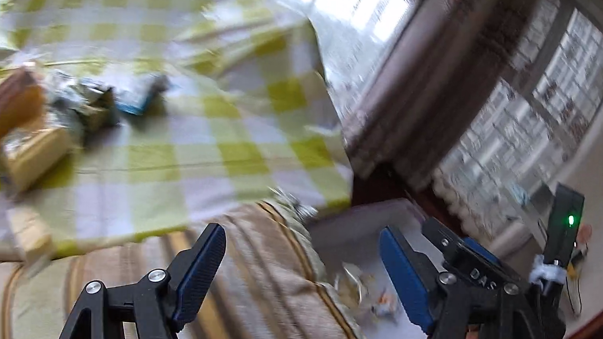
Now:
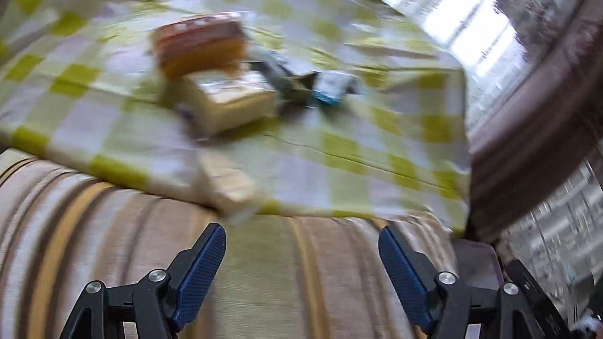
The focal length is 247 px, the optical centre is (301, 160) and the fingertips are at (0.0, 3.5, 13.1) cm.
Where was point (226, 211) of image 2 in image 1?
[27, 263]
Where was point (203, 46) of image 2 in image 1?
[5, 107]
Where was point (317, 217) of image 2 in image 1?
[110, 248]
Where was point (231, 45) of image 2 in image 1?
[28, 95]
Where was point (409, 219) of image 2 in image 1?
[221, 221]
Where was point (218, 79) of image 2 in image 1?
[19, 134]
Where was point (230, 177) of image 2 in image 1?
[28, 230]
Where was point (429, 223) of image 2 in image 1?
[250, 217]
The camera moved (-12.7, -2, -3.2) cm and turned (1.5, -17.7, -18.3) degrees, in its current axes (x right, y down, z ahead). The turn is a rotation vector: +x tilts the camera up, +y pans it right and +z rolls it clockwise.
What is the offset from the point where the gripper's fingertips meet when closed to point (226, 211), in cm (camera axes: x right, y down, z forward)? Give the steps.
Same point in image 1: (27, 263)
Lens distortion: too large to triangulate
Depth by eye ≈ 16.6 cm
Right of the camera ≈ -5.3 cm
Down from the camera ≈ 3.6 cm
From the fingertips = (right, down, depth) − fingertips = (-5.3, 3.6, 16.6) − (0.0, 3.5, 13.1) = (-5.3, 0.1, 3.5) cm
Between the fingers? no
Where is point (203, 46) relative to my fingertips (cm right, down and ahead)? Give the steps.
Same point in image 1: (5, 107)
Lens distortion: too large to triangulate
Depth by eye ≈ 21.5 cm
Right of the camera ≈ -9.9 cm
Down from the camera ≈ -11.6 cm
From the fingertips = (right, down, depth) − fingertips = (-9.9, -11.6, 21.5) − (0.0, 3.5, 13.1) = (-9.9, -15.1, 8.4) cm
Between the fingers? no
